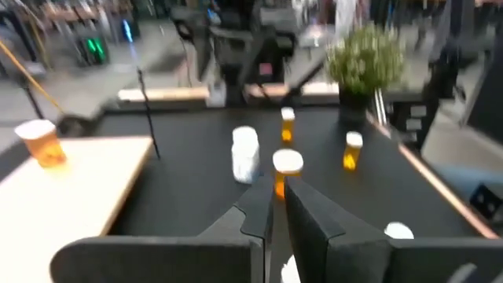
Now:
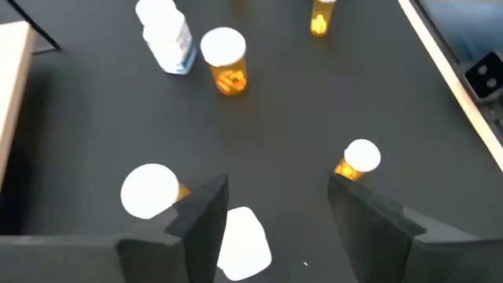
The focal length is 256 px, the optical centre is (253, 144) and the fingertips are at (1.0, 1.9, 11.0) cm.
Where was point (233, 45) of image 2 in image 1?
[295, 159]
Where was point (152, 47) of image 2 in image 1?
[234, 159]
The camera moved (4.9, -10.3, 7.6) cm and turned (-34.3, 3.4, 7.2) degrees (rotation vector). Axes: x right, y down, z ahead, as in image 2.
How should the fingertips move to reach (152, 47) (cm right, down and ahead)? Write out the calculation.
In image 1: (234, 159)
Lens distortion: small
Corrected for the turn = (234, 159) rotated by (34.3, -3.4, -7.2) degrees = (205, -5)
Disparity in x = 205 − 152 = 53 px
Pixels from centre = 205 − 253 = -48 px
Depth = (focal length × move right − pixels from centre × move ahead) ÷ disparity = (256 × 4.9 − (-48) × 7.6) ÷ 53 = (1254.4 − (-364.8)) ÷ 53 = 1619.2 ÷ 53 = 30.6 cm
Right of the camera ≈ -12.3 cm
Down from the camera ≈ -11.7 cm
From the fingertips = (right, down, depth) − fingertips = (-12.3, -11.7, 30.6) − (1.0, 1.9, 11.0) = (-13.3, -13.6, 19.6) cm
Between the fingers? no
